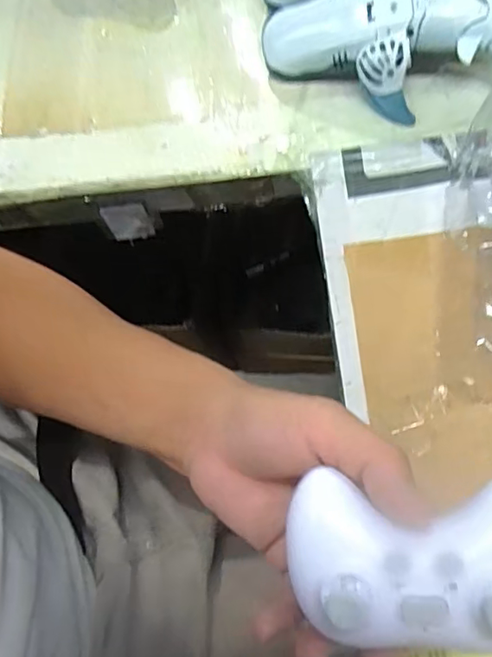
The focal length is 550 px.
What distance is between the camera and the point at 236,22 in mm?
494

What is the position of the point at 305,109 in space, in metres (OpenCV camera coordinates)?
(0.049, -0.171, 0.444)

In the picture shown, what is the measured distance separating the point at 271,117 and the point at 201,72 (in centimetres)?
8.0

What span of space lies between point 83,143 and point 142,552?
34.6cm

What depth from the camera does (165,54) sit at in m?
0.500

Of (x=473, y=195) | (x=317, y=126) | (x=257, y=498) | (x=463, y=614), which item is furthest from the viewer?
(x=317, y=126)

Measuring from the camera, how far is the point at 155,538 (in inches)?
19.44

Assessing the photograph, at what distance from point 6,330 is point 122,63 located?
27.7cm

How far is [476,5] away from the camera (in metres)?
0.394

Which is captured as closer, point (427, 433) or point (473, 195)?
point (427, 433)

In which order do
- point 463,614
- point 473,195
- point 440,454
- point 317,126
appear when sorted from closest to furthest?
point 463,614, point 440,454, point 473,195, point 317,126

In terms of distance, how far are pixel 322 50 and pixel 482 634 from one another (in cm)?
39.8

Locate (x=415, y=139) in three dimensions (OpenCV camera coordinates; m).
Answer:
(0.129, -0.141, 0.415)

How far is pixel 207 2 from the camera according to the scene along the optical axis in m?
0.511

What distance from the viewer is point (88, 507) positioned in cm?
46.1

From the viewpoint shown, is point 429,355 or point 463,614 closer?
point 463,614

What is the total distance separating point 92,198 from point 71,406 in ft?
0.624

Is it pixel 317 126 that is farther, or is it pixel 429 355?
pixel 317 126

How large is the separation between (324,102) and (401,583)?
367 mm

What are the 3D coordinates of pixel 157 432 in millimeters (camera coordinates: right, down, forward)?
(-47, 58, 308)

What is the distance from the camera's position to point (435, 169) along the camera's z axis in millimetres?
405

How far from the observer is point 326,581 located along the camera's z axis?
8.38 inches

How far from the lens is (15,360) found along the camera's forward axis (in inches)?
13.50
